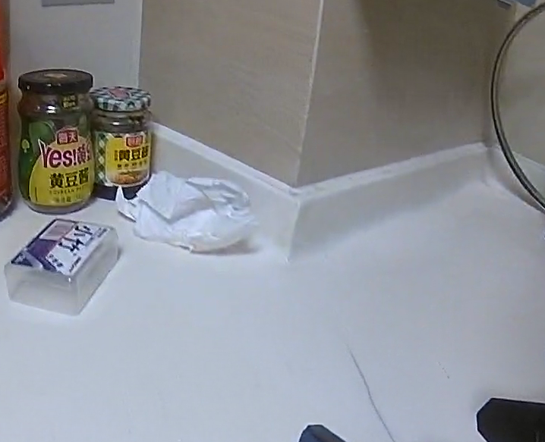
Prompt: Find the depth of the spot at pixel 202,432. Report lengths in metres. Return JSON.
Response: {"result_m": 0.293}

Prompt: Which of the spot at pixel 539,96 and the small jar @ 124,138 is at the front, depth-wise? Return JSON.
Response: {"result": "small jar @ 124,138"}

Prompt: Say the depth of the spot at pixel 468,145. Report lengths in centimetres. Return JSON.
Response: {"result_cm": 73.9}

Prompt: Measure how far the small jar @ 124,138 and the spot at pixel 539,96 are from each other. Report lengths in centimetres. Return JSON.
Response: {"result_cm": 58.3}

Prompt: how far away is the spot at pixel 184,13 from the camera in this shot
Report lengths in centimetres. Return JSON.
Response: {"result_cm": 51.3}

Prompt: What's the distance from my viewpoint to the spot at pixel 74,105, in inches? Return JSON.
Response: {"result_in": 17.9}

